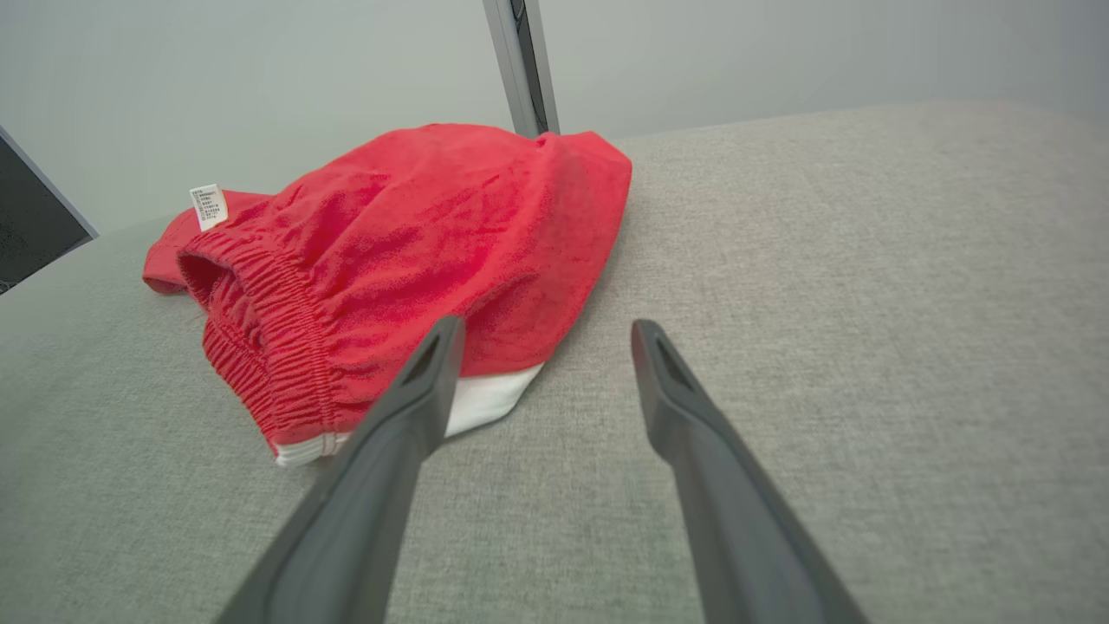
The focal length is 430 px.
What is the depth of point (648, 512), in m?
0.13
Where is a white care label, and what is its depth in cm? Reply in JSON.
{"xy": [210, 202], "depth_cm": 27.6}
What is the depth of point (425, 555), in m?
0.13
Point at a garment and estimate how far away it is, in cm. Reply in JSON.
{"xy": [456, 222], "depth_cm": 16.1}
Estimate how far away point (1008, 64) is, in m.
0.52
